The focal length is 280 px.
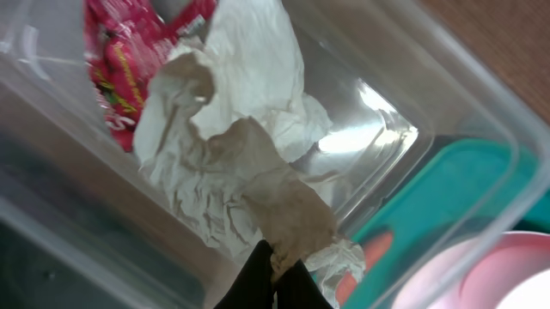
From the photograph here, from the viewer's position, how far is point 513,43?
0.201 meters

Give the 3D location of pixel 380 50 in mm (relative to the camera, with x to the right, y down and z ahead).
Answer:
(77, -78, 205)

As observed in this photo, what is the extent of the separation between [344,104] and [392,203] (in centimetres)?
8.7

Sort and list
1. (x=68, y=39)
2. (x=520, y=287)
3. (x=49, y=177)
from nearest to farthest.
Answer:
(x=520, y=287) → (x=68, y=39) → (x=49, y=177)

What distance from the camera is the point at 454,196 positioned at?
8.78 inches

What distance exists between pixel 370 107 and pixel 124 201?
8.61 inches

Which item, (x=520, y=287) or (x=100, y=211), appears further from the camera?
(x=100, y=211)

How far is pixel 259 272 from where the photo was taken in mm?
69

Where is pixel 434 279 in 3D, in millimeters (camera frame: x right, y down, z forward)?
(134, 105, 233)

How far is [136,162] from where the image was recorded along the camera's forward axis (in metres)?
0.231

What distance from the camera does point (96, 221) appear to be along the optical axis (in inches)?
9.62

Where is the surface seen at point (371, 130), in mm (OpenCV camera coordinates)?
(74, -19, 216)

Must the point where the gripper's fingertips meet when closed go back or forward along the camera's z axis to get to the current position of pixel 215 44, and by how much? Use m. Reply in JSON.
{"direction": "forward", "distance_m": 0.073}

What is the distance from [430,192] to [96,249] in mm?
293

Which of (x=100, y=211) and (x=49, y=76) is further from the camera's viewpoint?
(x=100, y=211)

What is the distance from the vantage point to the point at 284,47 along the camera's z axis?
177 mm

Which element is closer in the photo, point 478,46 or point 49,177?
point 478,46

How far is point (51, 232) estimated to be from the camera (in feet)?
0.816

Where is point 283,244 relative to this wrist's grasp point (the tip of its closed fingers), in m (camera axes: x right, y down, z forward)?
(0.003, -0.007, -0.010)

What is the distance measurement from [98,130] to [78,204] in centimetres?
7.1

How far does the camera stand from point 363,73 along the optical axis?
0.208 meters

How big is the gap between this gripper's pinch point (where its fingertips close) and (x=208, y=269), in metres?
0.179

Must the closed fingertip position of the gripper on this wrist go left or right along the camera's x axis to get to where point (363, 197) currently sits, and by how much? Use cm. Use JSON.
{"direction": "right", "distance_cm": 7.2}

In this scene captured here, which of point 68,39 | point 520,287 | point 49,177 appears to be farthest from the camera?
point 49,177

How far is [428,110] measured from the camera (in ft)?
0.694

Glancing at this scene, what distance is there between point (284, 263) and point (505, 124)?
22.8 centimetres
